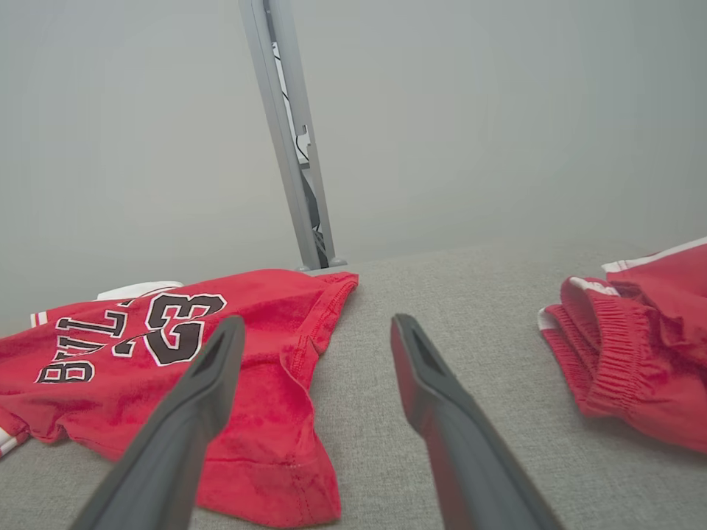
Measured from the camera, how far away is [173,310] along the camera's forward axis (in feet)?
1.074

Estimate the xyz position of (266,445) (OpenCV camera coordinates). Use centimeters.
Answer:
(-4.5, 9.5, 18.7)

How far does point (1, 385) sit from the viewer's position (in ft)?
0.901

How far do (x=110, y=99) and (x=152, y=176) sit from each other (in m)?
0.141

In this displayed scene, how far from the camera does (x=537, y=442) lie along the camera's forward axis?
203 mm

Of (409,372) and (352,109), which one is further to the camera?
(352,109)

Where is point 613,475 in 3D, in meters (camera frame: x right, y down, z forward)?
(0.124, 0.101, 0.184)

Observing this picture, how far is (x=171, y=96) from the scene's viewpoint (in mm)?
583

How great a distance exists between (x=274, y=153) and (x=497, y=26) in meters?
0.408

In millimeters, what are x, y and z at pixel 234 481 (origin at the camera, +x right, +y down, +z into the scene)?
(-62, 114, 185)

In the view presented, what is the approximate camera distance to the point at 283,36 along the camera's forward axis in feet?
1.874

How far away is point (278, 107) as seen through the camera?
61.5cm

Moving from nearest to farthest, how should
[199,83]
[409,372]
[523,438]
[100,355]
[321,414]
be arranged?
[409,372]
[523,438]
[321,414]
[100,355]
[199,83]

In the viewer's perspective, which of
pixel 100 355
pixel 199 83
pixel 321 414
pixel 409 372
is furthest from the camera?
pixel 199 83

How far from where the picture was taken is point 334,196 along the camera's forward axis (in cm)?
69.8

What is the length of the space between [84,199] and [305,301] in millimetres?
595

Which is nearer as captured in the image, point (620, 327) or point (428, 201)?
point (620, 327)

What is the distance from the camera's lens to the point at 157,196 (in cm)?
65.4

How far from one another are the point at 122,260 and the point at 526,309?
2.389ft

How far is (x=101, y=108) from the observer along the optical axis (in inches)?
22.73

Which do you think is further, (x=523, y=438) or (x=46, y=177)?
(x=46, y=177)

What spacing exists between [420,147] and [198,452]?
0.663 m

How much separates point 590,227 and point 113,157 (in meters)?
0.911
